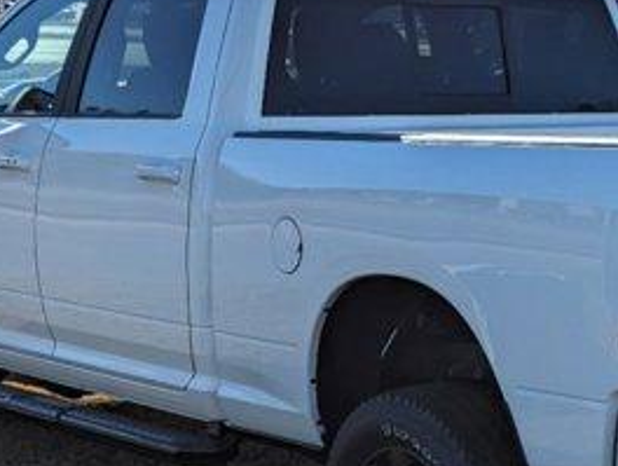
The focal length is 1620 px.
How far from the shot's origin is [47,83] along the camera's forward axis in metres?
6.05

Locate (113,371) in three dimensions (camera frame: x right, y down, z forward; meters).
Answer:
(-0.65, 0.46, 5.50)

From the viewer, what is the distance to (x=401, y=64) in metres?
5.50

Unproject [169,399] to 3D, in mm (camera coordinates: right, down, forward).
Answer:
(-446, 536, 5277)

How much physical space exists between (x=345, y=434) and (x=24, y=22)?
258 cm

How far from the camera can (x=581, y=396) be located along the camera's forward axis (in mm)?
3777

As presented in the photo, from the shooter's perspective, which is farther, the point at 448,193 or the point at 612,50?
the point at 612,50

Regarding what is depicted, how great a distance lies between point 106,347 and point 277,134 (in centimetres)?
112

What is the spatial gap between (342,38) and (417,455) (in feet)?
5.50

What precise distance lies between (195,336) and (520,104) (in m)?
1.50

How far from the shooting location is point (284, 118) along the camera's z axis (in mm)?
5164

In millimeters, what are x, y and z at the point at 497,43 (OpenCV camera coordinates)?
(667, -673, 5753)

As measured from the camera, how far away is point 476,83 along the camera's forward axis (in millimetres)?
5653

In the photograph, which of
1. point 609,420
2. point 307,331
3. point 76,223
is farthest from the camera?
point 76,223

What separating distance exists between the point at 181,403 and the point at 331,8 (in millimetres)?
1375

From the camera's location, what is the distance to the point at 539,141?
4007 millimetres

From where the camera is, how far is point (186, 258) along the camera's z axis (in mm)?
5069

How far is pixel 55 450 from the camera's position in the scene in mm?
6821

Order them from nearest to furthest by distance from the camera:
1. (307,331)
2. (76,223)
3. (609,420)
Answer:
(609,420)
(307,331)
(76,223)

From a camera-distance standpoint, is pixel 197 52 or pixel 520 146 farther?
pixel 197 52

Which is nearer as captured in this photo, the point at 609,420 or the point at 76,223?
the point at 609,420

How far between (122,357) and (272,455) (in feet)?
4.42

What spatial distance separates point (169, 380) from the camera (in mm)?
5256
